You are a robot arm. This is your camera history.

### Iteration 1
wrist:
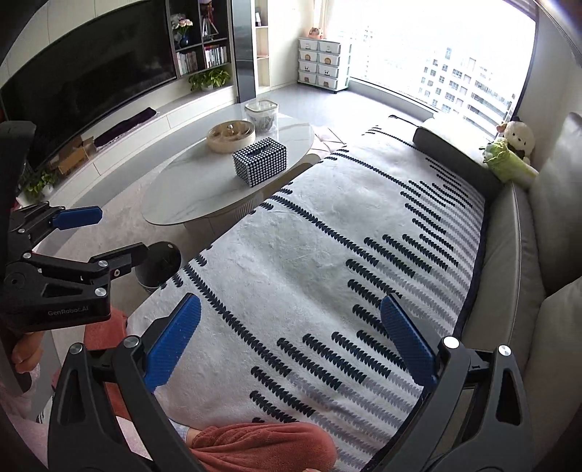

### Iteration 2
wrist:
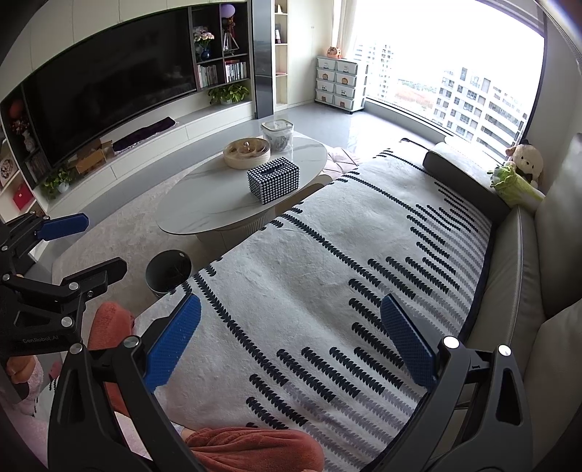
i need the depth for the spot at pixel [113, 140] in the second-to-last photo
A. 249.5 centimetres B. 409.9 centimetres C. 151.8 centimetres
C.
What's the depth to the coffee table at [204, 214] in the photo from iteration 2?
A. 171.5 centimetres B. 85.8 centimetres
B.
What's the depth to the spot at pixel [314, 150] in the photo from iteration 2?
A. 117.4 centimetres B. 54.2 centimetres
A.
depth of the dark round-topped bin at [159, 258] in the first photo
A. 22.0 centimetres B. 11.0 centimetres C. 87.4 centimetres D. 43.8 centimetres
C.
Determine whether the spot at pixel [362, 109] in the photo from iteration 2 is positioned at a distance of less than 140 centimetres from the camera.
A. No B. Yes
A.
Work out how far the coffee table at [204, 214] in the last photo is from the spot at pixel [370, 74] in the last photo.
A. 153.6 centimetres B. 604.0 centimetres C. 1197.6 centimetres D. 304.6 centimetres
D.
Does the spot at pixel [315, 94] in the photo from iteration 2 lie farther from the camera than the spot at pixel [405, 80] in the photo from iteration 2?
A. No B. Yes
B.
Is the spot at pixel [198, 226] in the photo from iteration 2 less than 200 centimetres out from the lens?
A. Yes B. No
A.
